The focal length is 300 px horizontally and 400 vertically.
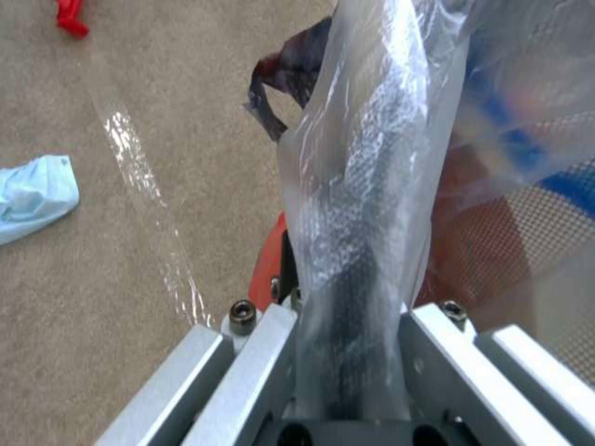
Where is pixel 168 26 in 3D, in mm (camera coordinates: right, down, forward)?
(-257, -297, 606)

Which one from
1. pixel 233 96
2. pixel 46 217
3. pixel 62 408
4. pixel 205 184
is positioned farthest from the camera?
pixel 233 96

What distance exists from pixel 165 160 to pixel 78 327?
224 millimetres

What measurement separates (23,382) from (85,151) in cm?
25.1

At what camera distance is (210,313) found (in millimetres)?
449

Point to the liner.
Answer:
(371, 154)

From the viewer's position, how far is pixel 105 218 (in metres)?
0.445

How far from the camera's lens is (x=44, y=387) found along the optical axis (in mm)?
369

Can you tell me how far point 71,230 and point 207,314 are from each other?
211 millimetres

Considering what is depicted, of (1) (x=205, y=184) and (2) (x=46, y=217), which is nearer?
(2) (x=46, y=217)

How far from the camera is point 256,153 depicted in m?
0.561

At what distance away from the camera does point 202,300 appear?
0.452 meters

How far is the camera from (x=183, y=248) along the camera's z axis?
0.466 metres

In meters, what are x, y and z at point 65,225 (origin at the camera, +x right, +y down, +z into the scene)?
(-0.329, 0.003, 0.427)

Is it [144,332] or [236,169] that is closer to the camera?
[144,332]

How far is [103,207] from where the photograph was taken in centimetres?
45.0

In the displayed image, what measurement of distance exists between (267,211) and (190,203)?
0.127m

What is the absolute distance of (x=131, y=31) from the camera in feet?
1.872
